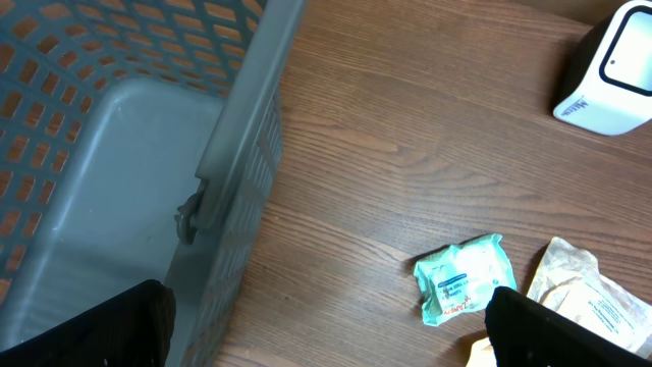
<question>If the goal is to get the grey basket near x=109, y=138 farther from the photo's vertical midline, should I tap its left or right side?</question>
<answer>right</answer>
<question>If this photo were rotated 360 degrees, which side would the grey basket near x=109, y=138 be on, left or right?</question>
<answer>left</answer>
